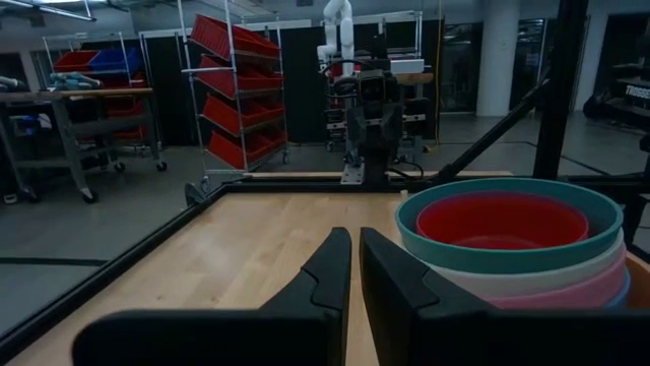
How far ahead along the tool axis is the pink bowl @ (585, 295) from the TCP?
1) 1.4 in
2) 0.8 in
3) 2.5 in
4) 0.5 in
3) 2.5 in
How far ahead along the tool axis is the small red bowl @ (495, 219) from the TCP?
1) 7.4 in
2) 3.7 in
1) 7.4 in
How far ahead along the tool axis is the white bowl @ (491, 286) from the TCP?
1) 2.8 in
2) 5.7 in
1) 2.8 in
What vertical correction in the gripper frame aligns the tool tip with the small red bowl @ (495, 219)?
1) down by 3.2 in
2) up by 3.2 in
1) down by 3.2 in
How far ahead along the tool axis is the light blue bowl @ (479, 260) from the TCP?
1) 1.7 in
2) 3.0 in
2) 3.0 in
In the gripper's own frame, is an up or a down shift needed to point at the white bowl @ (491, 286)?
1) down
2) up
1) down
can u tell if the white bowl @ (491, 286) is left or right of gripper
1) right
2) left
1) right
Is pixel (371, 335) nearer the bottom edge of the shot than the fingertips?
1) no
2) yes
2) yes
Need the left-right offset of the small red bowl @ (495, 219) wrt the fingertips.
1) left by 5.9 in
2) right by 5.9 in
2) right by 5.9 in
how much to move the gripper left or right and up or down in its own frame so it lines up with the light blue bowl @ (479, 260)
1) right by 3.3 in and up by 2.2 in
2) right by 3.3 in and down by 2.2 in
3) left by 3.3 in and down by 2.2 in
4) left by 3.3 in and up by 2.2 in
2) right by 3.3 in and down by 2.2 in
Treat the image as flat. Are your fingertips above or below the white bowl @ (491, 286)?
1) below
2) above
2) above
